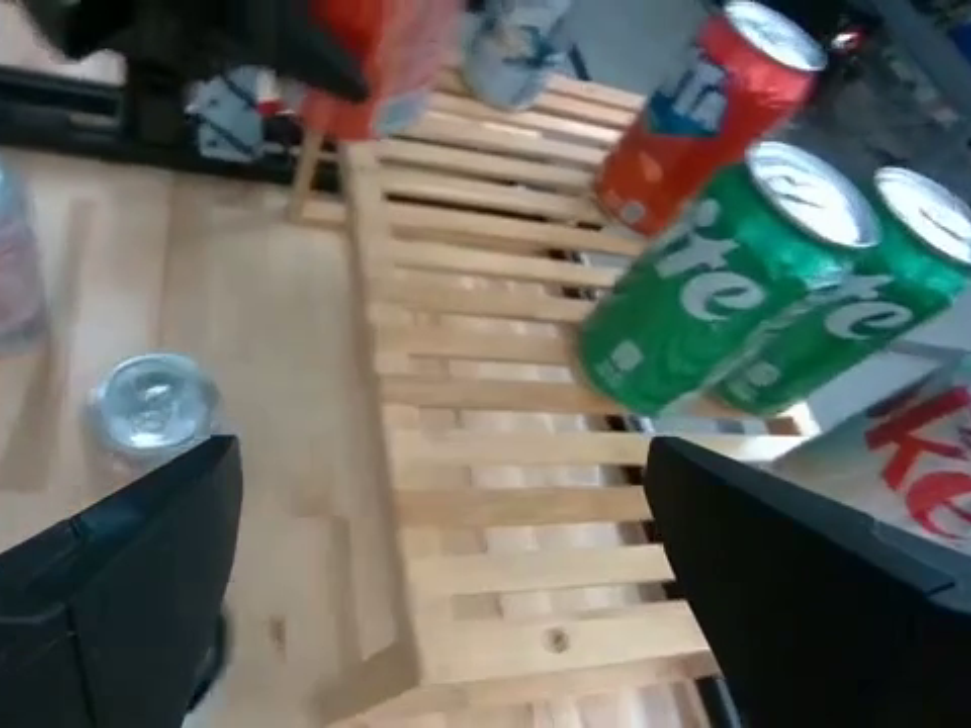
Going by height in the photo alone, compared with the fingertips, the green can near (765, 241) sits higher.
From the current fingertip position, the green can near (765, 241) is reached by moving 118 mm right, 13 mm up and 135 mm forward.
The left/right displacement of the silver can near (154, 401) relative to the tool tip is 122 mm left.
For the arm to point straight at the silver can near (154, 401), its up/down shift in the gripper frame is 67 mm down.
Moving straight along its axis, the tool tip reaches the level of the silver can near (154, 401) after 176 mm.
